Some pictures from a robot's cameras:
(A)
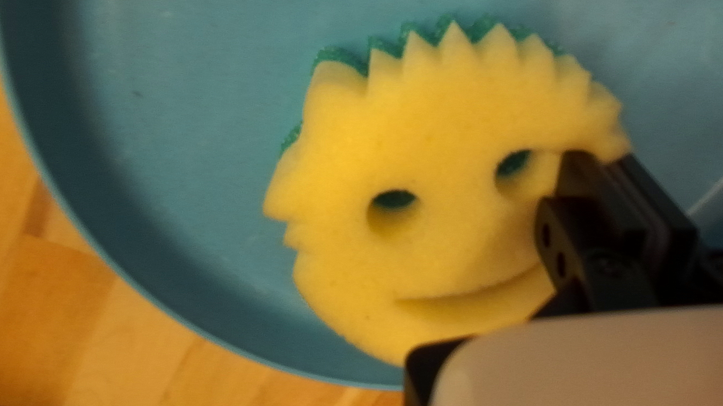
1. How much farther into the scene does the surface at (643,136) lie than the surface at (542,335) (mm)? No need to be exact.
114 millimetres behind.
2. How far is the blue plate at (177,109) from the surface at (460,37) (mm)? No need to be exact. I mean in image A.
Roughly 88 millimetres.
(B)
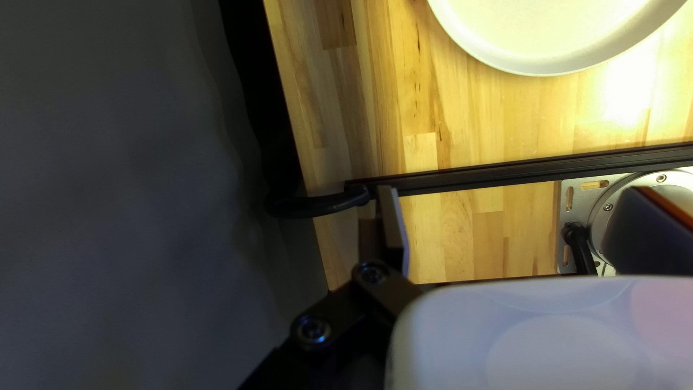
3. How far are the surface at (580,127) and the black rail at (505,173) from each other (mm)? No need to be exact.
About 85 millimetres apart.
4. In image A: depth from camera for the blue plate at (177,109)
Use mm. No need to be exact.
It's roughly 173 millimetres from the lens.
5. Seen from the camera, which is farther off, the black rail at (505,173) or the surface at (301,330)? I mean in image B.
The black rail at (505,173), it's more distant.
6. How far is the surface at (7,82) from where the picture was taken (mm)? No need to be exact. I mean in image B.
About 245 millimetres.
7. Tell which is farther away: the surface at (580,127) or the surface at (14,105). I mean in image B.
The surface at (580,127) is deeper.
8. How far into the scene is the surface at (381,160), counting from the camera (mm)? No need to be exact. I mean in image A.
146 millimetres or so.
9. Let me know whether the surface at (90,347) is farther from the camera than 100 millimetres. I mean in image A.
yes
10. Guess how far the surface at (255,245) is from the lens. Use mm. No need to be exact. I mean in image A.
It's 200 millimetres away.
